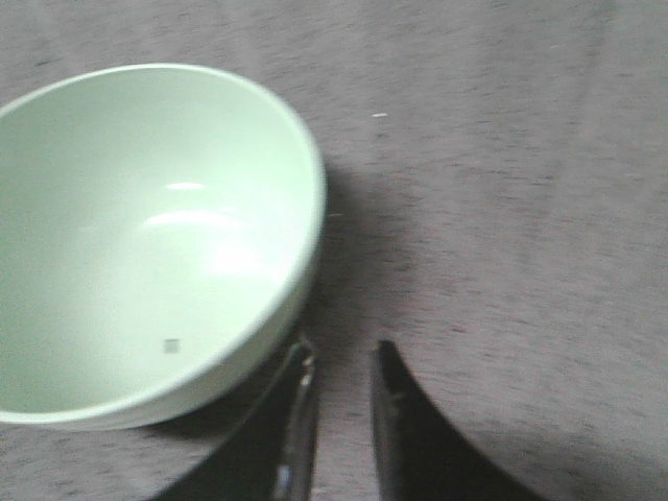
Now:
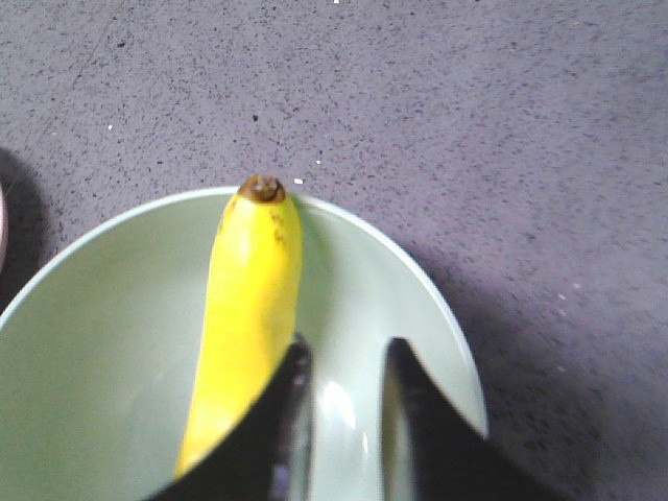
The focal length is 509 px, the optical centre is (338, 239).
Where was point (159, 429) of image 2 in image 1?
[78, 294]
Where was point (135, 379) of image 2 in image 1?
[55, 254]
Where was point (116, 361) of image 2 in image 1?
[37, 235]
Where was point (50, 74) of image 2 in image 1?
out of view
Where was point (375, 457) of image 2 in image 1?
on the gripper
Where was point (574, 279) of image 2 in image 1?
[428, 155]
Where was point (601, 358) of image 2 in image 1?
[453, 202]
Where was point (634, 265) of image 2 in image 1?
[473, 140]
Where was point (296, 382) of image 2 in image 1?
on the gripper
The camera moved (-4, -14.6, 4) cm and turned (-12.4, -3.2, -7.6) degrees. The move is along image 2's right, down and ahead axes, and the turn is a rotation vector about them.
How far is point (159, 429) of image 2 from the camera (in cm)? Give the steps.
Same point in image 1: (78, 294)
Lens distortion: small
With the camera's turn undone = (78, 294) rotated by (12.4, 3.2, 7.6) degrees = (114, 151)
Shift in y = 151 - 429 = -278 px
Pixels from centre = 151 - 239 = -88 px
Depth = (focal length × move down - pixels from centre × move ahead) / shift = (509 × (-14.6) - (-88) × 4) / (-278) = (-7431.4 - (-352)) / (-278) = -7079.4 / (-278) = 25.5 cm
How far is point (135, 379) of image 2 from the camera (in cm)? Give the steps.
Same point in image 1: (55, 254)
Lens distortion: small
With the camera's turn undone = (55, 254) rotated by (12.4, 3.2, 7.6) degrees = (92, 108)
Shift in y = 108 - 379 = -271 px
Pixels from centre = 108 - 239 = -131 px
Depth = (focal length × move down - pixels from centre × move ahead) / shift = (509 × (-14.6) - (-131) × 4) / (-271) = (-7431.4 - (-524)) / (-271) = -6907.4 / (-271) = 25.5 cm
